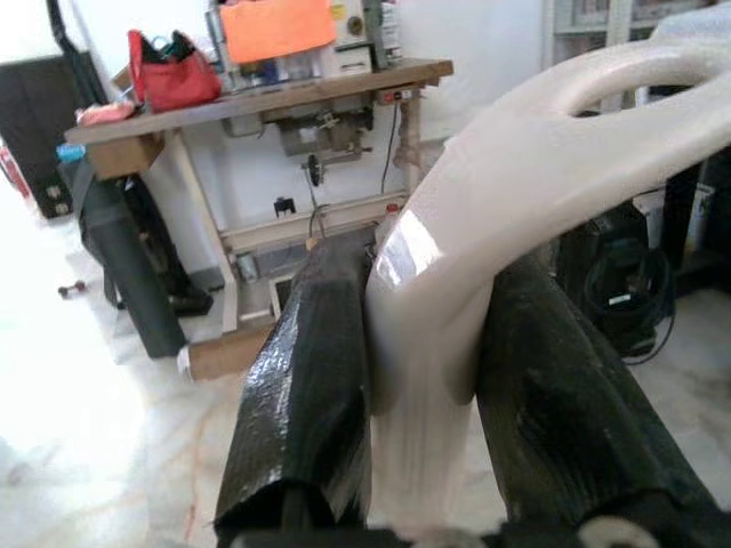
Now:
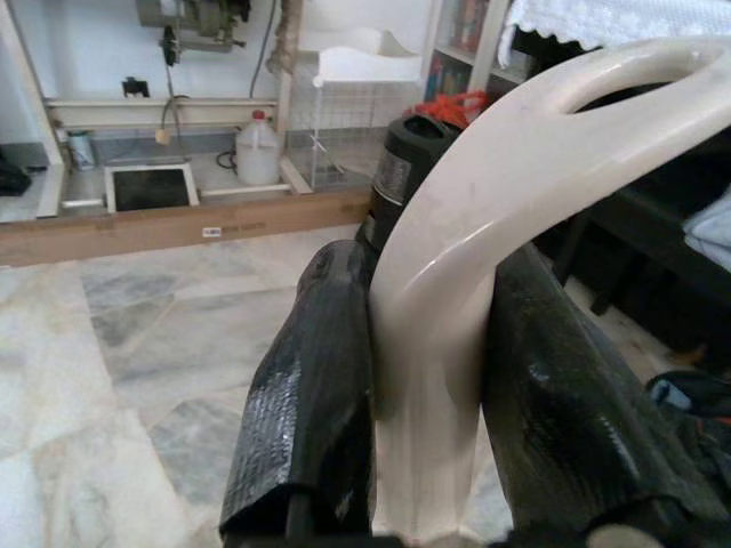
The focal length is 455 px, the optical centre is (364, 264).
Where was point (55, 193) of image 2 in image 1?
[233, 309]
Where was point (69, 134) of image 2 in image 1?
[237, 255]
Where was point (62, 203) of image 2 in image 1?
[239, 318]
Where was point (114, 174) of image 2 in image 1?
[276, 284]
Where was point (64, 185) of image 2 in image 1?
[238, 301]
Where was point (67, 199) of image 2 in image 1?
[242, 313]
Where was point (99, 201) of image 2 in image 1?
[267, 311]
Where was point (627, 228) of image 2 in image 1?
out of view
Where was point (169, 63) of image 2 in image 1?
[315, 183]
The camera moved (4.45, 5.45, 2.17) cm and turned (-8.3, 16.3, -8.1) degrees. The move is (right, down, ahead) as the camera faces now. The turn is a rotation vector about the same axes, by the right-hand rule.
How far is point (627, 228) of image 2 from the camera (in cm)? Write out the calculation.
Match in image 1: out of view, so can't triangulate
Estimated depth ≈ 87.7 cm
